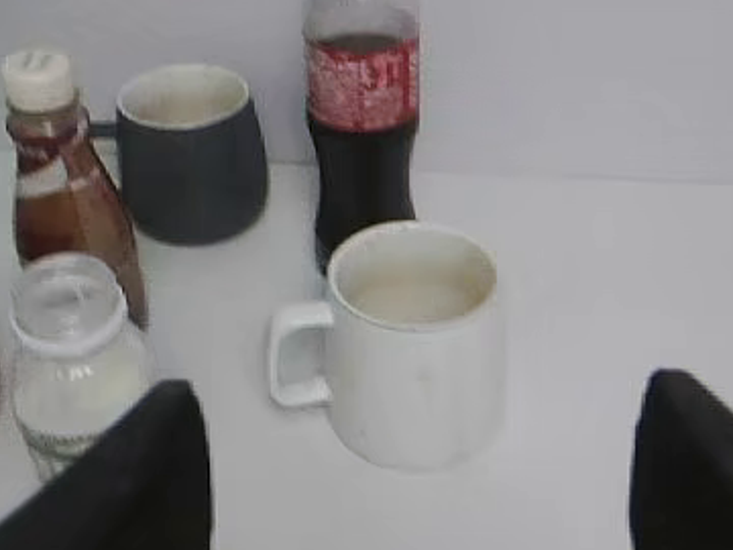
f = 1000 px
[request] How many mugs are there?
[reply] There are two mugs.
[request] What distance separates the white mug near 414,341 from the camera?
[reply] 429 millimetres
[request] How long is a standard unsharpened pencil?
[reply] A standard unsharpened pencil is about 19 centimetres long.
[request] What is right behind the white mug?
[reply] A bottle of dark liquid with a red label.
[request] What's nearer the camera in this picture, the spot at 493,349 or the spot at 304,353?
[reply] The spot at 493,349
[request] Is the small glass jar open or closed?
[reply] The small glass jar is open.
